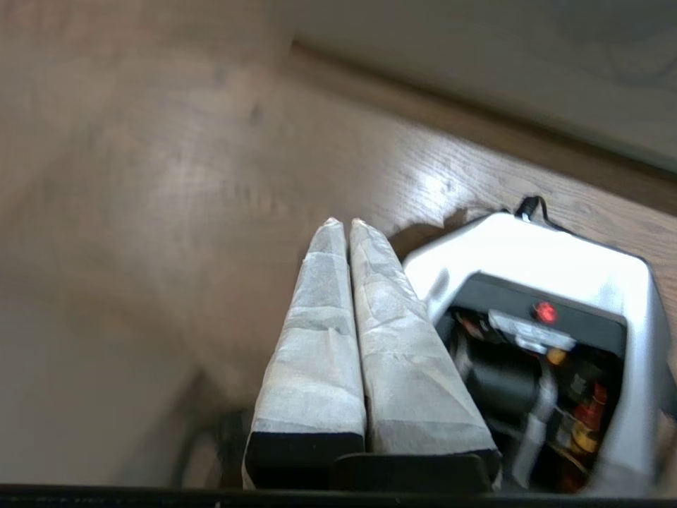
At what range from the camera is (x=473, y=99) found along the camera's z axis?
0.91 meters

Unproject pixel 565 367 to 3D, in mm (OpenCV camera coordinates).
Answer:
(351, 178, 729)

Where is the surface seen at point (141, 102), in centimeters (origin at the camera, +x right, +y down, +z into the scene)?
(-41.8, -32.0, 93.9)

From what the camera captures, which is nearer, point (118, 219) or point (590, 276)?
point (590, 276)

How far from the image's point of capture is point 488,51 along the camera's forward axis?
0.92 metres

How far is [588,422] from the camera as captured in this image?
28.90 inches

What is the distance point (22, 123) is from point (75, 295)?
15.81 inches

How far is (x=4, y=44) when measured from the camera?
95.4 centimetres

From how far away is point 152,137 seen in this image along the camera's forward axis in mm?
943

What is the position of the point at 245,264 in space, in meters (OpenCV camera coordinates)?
(-0.195, 0.024, 0.943)

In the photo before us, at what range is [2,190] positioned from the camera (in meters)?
0.96

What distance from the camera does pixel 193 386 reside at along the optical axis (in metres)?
0.94

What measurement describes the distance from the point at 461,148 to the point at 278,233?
406 mm

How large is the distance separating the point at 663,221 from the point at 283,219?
2.497 feet

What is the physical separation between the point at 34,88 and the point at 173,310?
57.6 centimetres

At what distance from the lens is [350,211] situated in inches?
36.92

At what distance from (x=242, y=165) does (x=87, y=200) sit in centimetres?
35.5

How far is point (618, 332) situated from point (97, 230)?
98.5cm

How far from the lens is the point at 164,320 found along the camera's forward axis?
37.05 inches
